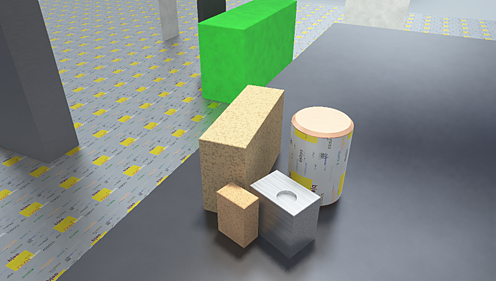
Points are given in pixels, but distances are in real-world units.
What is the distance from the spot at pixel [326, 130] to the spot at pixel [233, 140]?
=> ~11 centimetres.
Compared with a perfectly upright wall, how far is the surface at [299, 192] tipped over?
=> ~89 deg.
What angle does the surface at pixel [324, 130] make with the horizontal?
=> ~2 deg.
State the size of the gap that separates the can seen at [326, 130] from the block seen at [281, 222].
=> ~3 centimetres.
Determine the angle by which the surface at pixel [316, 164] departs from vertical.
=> ~0 deg.
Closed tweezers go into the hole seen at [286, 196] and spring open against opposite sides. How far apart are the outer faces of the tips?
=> ~2 centimetres.
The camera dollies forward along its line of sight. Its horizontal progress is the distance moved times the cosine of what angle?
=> ~32 deg.
